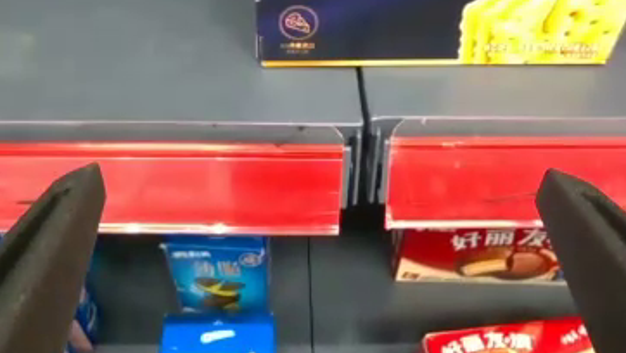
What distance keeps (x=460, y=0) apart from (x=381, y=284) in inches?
17.25

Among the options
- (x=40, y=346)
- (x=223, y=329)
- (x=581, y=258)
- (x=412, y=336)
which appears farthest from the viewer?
(x=412, y=336)

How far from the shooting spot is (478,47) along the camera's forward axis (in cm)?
24.9

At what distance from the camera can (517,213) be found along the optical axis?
0.245 meters

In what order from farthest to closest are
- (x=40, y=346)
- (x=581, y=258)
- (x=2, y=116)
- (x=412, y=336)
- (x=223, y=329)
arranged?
(x=412, y=336)
(x=223, y=329)
(x=2, y=116)
(x=581, y=258)
(x=40, y=346)

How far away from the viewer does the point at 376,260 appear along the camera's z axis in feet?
2.119

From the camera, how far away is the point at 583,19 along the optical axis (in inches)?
9.45

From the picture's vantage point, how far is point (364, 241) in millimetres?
660

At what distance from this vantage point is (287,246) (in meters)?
0.653

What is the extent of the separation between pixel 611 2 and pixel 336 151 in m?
0.125

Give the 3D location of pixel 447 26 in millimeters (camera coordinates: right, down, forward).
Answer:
(56, -62, 242)

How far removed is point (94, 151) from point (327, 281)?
433mm

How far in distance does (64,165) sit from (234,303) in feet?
1.215

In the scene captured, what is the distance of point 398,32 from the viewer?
0.243 metres

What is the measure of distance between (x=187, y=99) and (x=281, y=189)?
5.5cm

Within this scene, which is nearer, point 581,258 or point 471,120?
point 581,258

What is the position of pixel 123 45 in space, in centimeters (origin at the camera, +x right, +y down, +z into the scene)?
(-8.9, -6.1, 26.5)

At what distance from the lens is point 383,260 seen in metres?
0.646

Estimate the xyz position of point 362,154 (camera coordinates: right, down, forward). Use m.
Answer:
(0.020, -0.009, 0.237)

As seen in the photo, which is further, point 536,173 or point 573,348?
point 573,348

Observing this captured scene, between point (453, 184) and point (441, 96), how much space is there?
1.47 inches

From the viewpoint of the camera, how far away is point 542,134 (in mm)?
236

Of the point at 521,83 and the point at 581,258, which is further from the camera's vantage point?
the point at 521,83
